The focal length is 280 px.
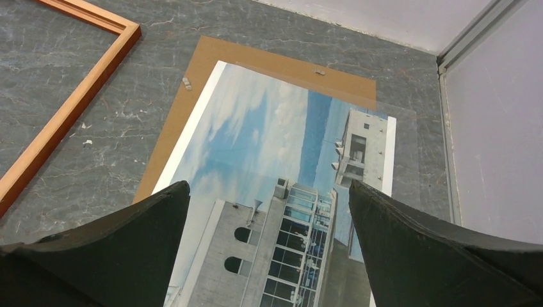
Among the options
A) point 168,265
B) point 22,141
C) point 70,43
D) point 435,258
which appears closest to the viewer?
point 435,258

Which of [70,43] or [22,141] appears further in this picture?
[70,43]

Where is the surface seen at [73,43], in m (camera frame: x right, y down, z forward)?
(-0.292, -0.165, 0.407)

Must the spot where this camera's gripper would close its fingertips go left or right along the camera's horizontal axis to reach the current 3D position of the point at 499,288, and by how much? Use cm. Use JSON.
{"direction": "right", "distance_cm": 4.7}

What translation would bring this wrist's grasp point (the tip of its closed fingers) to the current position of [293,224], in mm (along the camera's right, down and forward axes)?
(30, 70, 194)

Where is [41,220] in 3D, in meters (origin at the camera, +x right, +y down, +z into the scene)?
(-0.253, 0.073, 0.303)

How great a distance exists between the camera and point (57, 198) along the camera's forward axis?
0.32 metres

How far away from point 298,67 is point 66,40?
0.35 metres

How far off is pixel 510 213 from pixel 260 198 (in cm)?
33.0

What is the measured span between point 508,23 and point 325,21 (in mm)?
291

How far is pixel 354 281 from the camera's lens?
0.33 metres

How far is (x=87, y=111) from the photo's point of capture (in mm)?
366

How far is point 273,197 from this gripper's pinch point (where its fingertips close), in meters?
0.21

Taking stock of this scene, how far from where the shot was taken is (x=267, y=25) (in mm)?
490

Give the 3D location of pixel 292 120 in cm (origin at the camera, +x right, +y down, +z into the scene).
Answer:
(3.2, -5.0, 40.9)

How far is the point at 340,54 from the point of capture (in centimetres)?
48.9

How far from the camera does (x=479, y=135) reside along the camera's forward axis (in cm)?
44.1

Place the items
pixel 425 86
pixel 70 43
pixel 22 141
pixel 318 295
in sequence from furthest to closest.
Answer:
pixel 425 86
pixel 70 43
pixel 22 141
pixel 318 295

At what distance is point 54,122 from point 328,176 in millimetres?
354

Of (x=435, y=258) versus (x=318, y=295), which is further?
(x=318, y=295)

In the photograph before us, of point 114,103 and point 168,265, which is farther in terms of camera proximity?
point 114,103

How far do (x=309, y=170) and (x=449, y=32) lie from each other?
409 mm

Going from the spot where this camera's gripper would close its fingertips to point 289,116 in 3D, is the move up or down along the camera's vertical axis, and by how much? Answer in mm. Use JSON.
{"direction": "up", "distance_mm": 74}

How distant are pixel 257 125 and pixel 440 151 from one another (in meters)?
0.29

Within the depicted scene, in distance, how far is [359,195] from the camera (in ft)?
0.43

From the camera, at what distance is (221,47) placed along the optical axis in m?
0.45

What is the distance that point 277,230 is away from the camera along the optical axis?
33.8 centimetres
